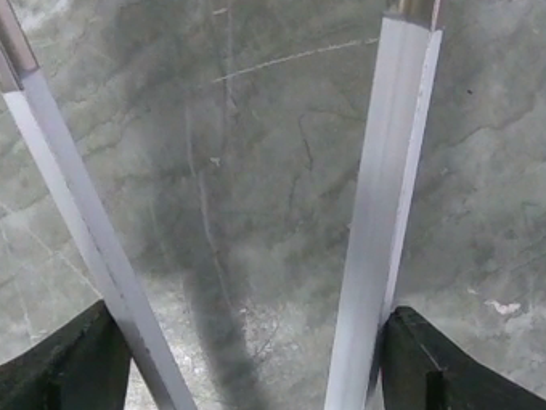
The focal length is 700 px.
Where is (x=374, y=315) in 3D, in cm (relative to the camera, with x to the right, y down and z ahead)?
(2.3, 2.5, 15.6)

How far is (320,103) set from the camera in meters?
0.15

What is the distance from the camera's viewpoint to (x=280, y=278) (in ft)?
0.53

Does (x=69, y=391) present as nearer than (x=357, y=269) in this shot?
Yes

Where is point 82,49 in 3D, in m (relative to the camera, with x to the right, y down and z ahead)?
(-0.040, -0.033, 0.148)

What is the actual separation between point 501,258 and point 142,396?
0.09 m

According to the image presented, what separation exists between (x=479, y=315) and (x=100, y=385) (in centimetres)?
8.7

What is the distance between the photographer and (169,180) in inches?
6.14

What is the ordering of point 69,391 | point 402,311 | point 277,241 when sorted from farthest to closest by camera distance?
point 277,241 → point 402,311 → point 69,391

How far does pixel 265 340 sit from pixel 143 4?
8.0 centimetres

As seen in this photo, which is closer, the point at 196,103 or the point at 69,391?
the point at 69,391

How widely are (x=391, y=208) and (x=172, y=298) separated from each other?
56mm

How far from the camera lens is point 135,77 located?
5.89 inches

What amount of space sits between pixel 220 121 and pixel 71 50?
0.04 m

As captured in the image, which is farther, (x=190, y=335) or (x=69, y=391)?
(x=190, y=335)

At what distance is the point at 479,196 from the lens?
0.15 metres

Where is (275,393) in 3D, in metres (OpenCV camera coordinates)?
(0.001, 0.046, 0.171)

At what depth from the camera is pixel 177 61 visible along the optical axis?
14.8cm

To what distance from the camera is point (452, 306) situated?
16.0 centimetres

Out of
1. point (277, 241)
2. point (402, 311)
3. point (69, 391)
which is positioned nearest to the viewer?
point (69, 391)

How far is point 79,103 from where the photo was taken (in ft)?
0.50

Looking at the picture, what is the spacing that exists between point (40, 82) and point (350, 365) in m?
0.09

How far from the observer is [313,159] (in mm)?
152
